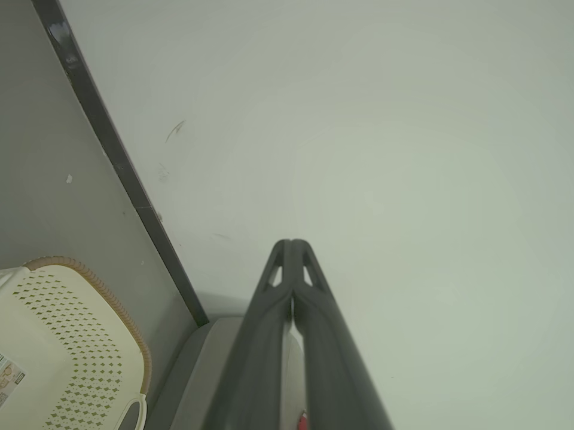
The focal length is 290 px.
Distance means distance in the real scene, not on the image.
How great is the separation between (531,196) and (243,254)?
582 millimetres

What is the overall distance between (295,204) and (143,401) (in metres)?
0.412

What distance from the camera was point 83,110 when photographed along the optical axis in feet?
1.843

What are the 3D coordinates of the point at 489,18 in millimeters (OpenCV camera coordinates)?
(275, -267, 367)

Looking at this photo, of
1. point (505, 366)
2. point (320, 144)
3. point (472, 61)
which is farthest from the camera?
point (505, 366)

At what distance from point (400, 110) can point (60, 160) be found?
60.5 cm

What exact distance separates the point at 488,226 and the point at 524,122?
191 millimetres

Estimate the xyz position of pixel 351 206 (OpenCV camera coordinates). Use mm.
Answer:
(126, -15, 563)

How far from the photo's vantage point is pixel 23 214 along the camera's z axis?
46.4cm

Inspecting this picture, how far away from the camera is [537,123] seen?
422mm

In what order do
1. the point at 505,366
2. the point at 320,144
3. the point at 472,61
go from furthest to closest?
the point at 505,366 > the point at 320,144 > the point at 472,61

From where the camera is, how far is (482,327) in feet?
2.163

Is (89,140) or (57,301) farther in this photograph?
(89,140)

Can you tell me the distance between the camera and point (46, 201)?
50.3 cm

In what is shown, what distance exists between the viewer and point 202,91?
1.693 feet

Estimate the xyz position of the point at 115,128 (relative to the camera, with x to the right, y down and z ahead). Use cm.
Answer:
(-34.2, -17.4, 58.3)

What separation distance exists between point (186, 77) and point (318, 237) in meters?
0.392

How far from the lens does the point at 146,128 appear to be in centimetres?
57.4

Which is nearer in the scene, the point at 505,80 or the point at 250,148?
the point at 505,80

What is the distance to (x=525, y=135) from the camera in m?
0.433

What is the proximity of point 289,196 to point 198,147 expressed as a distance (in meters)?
0.203

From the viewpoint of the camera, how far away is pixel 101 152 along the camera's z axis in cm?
61.8
